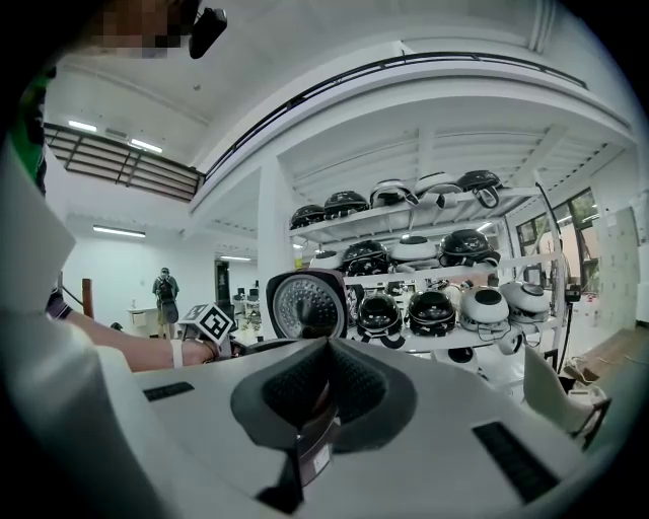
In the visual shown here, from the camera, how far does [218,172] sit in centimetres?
169.7

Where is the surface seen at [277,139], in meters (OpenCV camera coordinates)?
(-0.524, -1.287, 1.280)

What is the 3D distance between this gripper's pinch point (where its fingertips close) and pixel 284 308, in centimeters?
40.1

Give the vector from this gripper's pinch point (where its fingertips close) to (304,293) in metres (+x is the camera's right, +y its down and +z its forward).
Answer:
(-0.063, 0.034, 0.340)

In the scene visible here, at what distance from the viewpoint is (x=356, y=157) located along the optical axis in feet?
5.537

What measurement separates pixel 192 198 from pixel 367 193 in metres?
3.614

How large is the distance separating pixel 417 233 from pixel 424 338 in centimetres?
96.9

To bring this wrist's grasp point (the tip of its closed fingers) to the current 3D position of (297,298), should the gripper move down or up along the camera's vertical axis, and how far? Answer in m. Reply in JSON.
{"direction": "down", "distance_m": 0.052}

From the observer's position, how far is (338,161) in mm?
1762

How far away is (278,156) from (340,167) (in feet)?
3.024

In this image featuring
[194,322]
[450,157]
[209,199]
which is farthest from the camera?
[209,199]

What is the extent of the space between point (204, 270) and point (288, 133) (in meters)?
4.276

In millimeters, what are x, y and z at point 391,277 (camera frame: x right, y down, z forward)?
(381, 79, 876)

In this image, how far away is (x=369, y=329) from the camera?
975 millimetres

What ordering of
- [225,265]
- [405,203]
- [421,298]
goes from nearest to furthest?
1. [405,203]
2. [421,298]
3. [225,265]

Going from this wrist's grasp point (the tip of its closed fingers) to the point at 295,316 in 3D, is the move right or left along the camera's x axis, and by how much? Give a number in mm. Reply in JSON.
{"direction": "left", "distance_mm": 96}

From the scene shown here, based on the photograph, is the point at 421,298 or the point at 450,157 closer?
the point at 421,298

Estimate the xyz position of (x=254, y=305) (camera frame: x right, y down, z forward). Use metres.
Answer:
(-3.121, 1.749, 5.966)

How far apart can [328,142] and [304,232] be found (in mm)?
882

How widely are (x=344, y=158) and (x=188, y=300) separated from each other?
15.673 ft

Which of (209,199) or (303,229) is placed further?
(209,199)

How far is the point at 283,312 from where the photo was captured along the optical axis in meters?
0.476

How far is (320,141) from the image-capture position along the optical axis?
116.0 cm

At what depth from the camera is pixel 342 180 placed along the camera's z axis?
7.201ft

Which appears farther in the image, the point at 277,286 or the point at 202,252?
the point at 202,252

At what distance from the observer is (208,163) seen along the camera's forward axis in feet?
11.609

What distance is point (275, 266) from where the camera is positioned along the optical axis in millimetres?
1177
